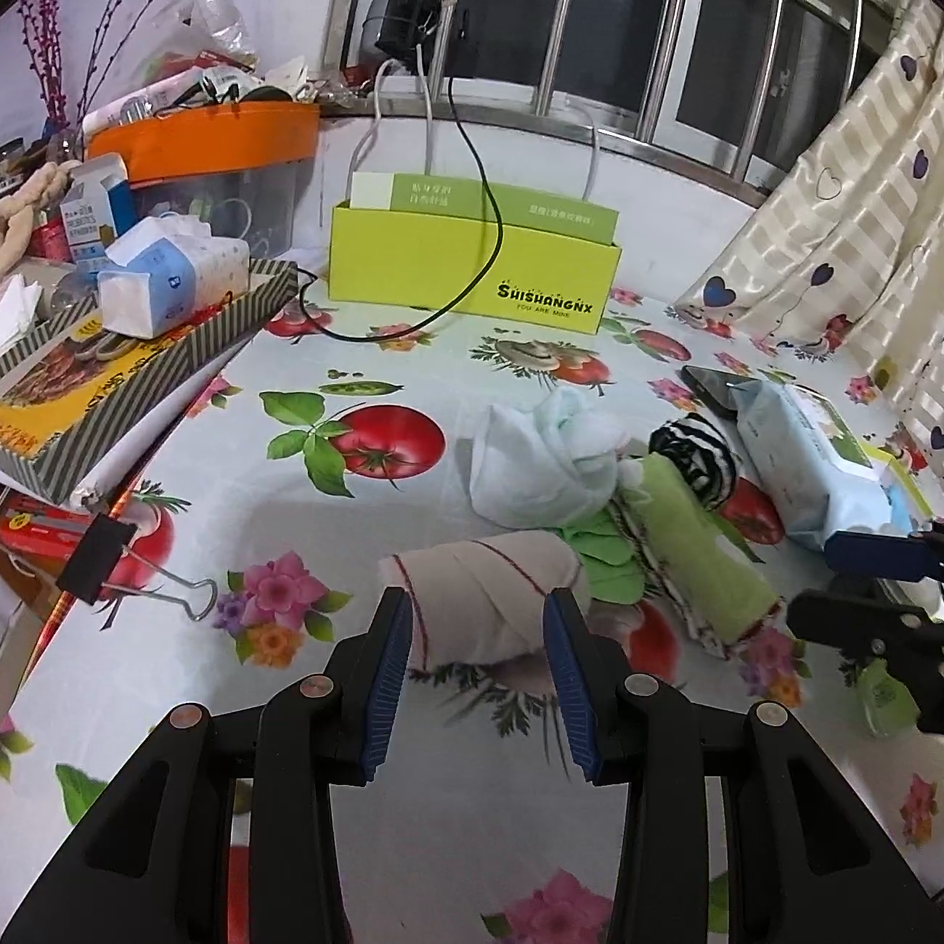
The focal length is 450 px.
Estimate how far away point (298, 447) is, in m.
0.242
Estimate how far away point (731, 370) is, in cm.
44.5
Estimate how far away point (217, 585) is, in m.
0.172
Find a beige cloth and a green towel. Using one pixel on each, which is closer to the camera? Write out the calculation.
Beige cloth: at (478, 595), depth ≈ 14.6 cm
Green towel: at (724, 588), depth ≈ 17.1 cm
Comparison: 14.6 < 17.1
Closer to the camera: beige cloth
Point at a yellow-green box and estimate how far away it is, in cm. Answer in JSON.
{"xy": [389, 257], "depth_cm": 36.5}
